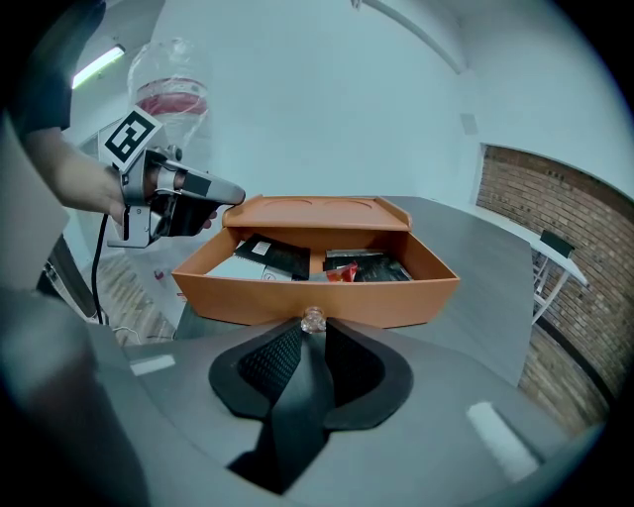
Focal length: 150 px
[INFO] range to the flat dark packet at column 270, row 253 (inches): 7
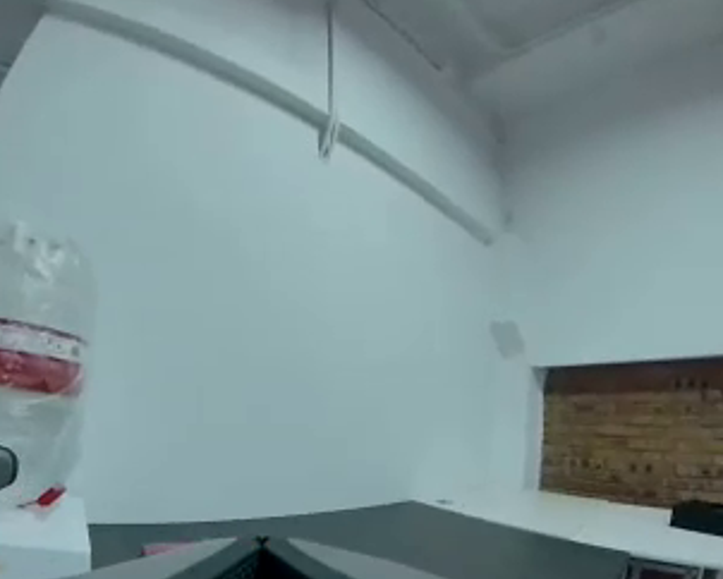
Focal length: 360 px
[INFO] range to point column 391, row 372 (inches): 50
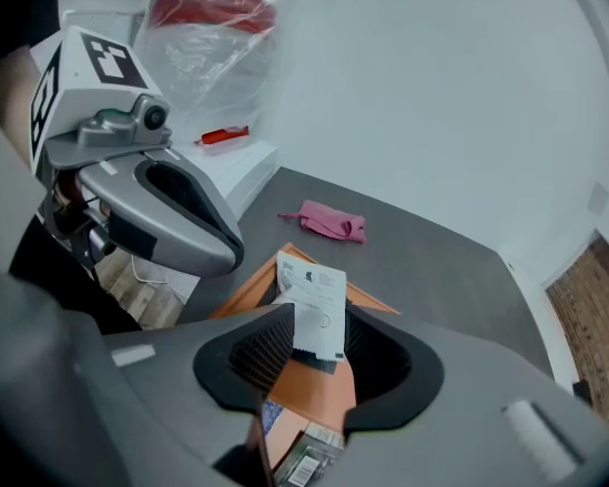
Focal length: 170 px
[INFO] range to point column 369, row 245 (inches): 14
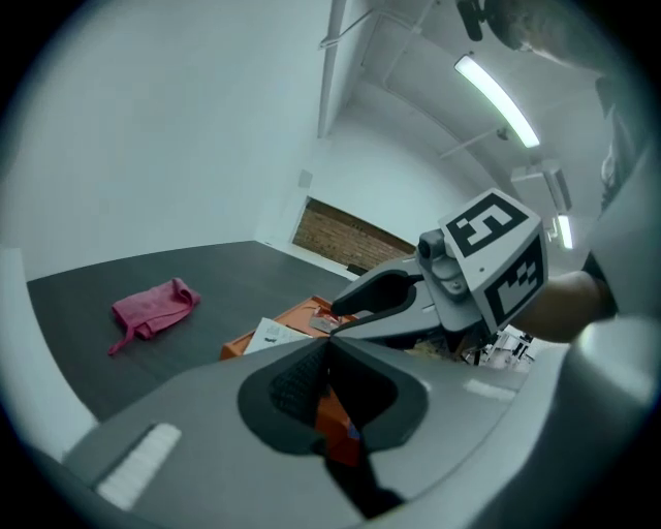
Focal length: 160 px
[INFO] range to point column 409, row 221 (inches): 74
